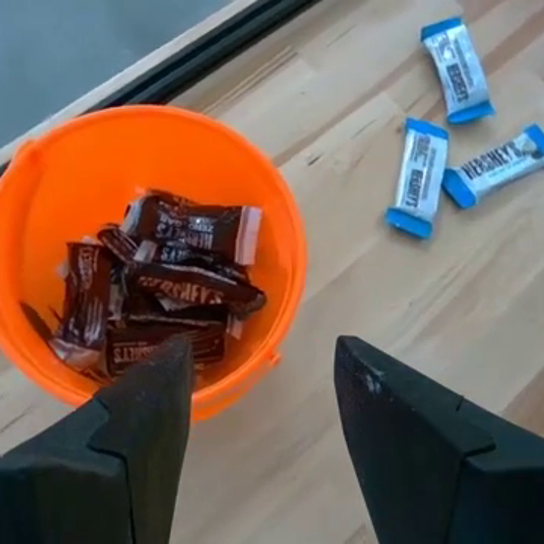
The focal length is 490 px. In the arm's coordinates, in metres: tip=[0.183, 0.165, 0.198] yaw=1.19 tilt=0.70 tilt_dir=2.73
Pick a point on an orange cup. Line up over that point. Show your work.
Orange cup: at (127, 150)
Spot straight below the gripper: (233, 422)
Offset right in the image ≈ -0.058 m
Offset up in the image ≈ 0.132 m
Image right, in the arm's axes = (cos(yaw), sin(yaw)) = (cos(1.19), sin(1.19)) = (0.372, 0.928)
Image up, in the arm's axes = (-sin(yaw), cos(yaw)) = (-0.928, 0.372)
Move = offset right × image right + offset up × image up = -0.058 × (0.372, 0.928) + 0.132 × (-0.928, 0.372) = (-0.144, -0.005) m
New position = tip + move = (0.183, 0.165) + (-0.144, -0.005) = (0.039, 0.160) m
Length of the move = √((-0.144)² + (-0.005)²) = 0.144 m
Lined up before moving (within 0.02 m)? 0.144 ≥ 0.02, so no
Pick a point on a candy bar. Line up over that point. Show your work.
Candy bar: at (525, 156)
Spot straight below the gripper: (233, 422)
Offset right in the image ≈ 0.221 m
Offset up in the image ≈ 0.189 m
Image right, in the arm's axes = (cos(yaw), sin(yaw)) = (cos(1.19), sin(1.19)) = (0.372, 0.928)
Image up, in the arm's axes = (-sin(yaw), cos(yaw)) = (-0.928, 0.372)
Move = offset right × image right + offset up × image up = 0.221 × (0.372, 0.928) + 0.189 × (-0.928, 0.372) = (-0.093, 0.275) m
New position = tip + move = (0.183, 0.165) + (-0.093, 0.275) = (0.090, 0.440) m
Length of the move = √((-0.093)² + 0.275²) = 0.290 m
Lined up before moving (within 0.02 m)? 0.290 ≥ 0.02, so no
